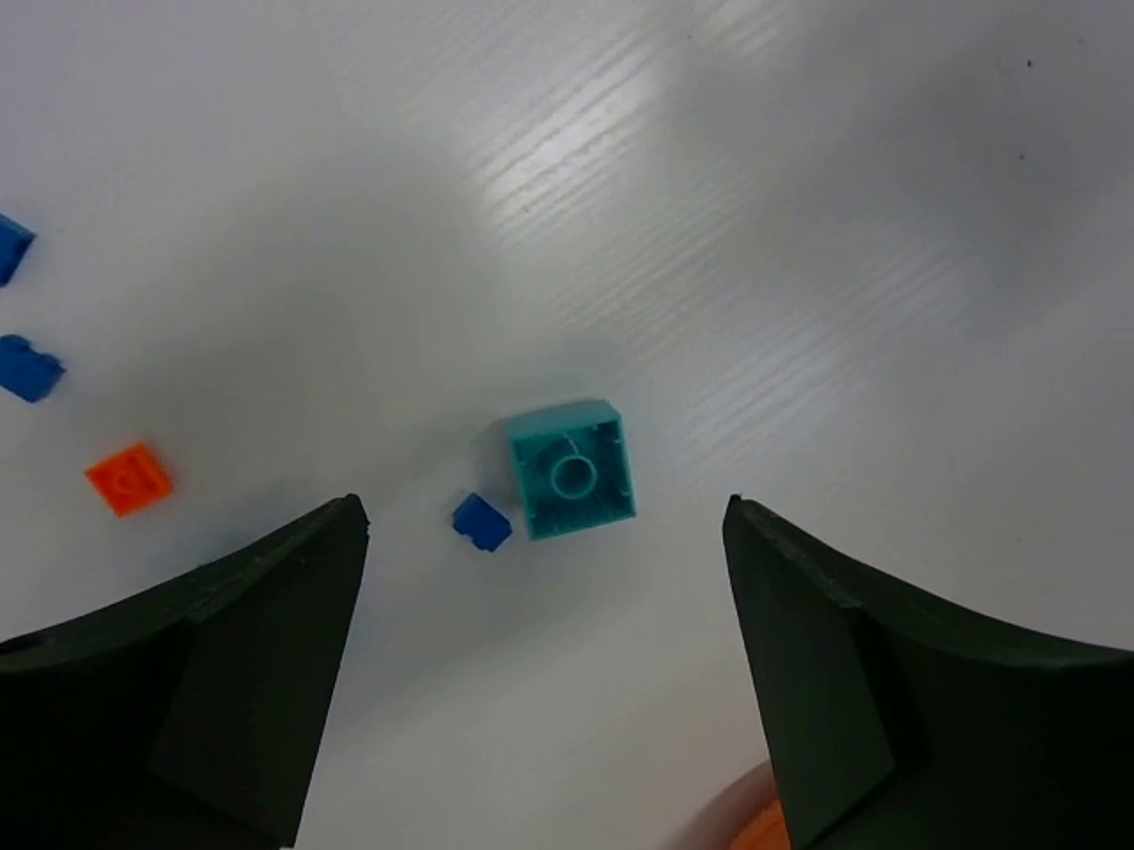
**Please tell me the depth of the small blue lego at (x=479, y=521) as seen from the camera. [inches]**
8.3 in.

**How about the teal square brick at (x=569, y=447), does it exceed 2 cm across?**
Yes.

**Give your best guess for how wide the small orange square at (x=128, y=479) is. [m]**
0.018 m.

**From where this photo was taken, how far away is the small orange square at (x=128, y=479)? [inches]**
7.6 in.

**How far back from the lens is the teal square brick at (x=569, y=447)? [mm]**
194 mm.

